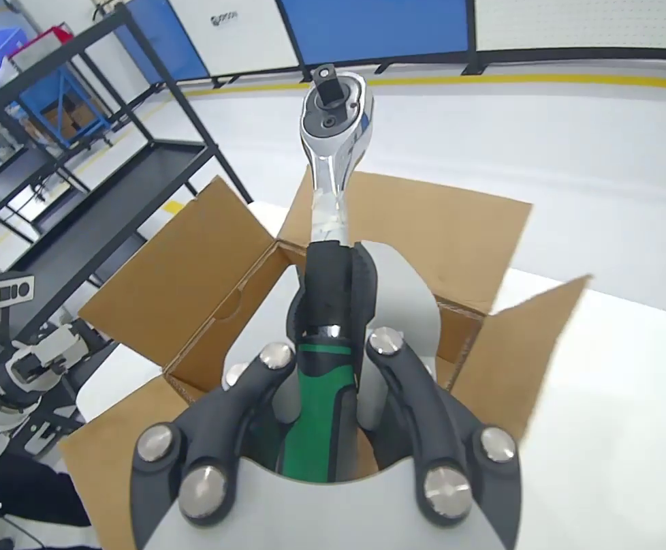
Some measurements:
> Range to point (265, 236)?
Roughly 0.47 m
> Point (93, 40) — depth?
Roughly 0.64 m
> What's the distance from my viewpoint to point (150, 24)?
Roughly 3.40 m
